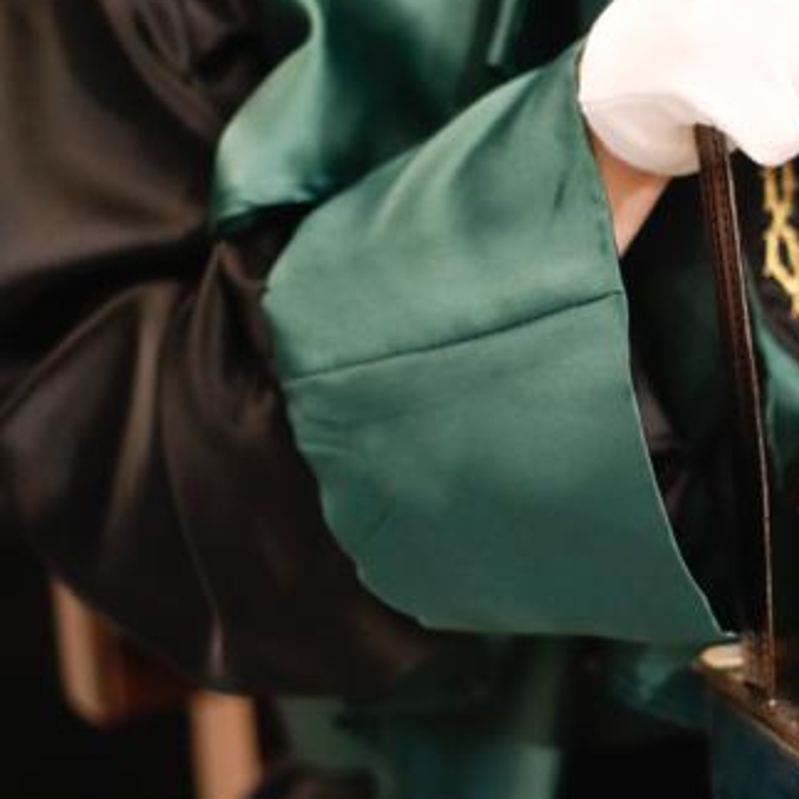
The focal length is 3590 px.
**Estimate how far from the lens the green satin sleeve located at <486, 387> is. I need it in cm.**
From the viewpoint of this photo, the green satin sleeve located at <486, 387> is 111.7 cm away.

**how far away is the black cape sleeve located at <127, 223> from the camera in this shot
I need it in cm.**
The black cape sleeve located at <127, 223> sits 120.6 cm from the camera.

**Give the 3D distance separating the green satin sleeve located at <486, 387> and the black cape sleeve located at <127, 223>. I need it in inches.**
From the green satin sleeve located at <486, 387> to the black cape sleeve located at <127, 223> it is 6.4 in.

